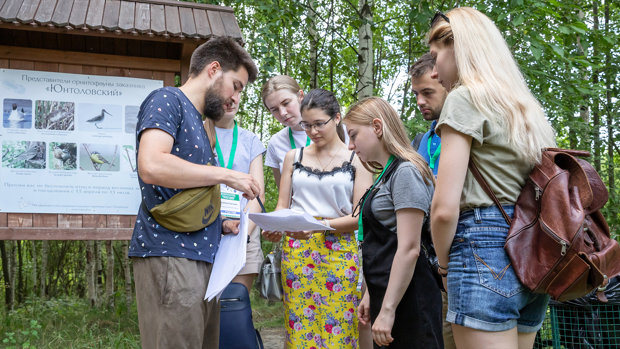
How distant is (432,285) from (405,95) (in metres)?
7.14

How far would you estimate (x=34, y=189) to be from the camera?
3.39m

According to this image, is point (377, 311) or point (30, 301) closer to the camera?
point (377, 311)

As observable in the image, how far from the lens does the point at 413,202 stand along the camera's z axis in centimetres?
198

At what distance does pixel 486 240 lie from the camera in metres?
1.48

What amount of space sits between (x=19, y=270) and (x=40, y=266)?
1828 millimetres

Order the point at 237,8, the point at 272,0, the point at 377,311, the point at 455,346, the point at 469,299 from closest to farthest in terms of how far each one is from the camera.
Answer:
the point at 469,299, the point at 377,311, the point at 455,346, the point at 272,0, the point at 237,8

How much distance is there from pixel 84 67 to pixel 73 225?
128cm

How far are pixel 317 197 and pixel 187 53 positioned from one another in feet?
5.60

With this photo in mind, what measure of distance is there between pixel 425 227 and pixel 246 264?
5.35 feet

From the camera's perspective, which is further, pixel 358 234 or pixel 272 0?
pixel 272 0

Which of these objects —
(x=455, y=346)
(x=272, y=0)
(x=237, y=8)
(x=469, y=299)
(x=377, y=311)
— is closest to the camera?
(x=469, y=299)

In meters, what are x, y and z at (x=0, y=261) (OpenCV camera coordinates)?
(-9.29, 2.61, 13.39)

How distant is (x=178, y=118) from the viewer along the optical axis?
204 cm

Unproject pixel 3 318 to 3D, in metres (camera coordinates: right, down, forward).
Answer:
(-3.62, 1.70, 5.27)

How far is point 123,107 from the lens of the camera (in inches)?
143

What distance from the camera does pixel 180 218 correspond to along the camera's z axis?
194cm

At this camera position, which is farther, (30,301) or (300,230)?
(30,301)

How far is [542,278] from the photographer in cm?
137

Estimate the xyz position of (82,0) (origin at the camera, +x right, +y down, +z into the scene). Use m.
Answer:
(-1.81, -1.39, 3.56)

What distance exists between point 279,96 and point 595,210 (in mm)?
2509

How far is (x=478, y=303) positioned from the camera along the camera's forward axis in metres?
1.43

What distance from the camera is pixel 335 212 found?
2941mm
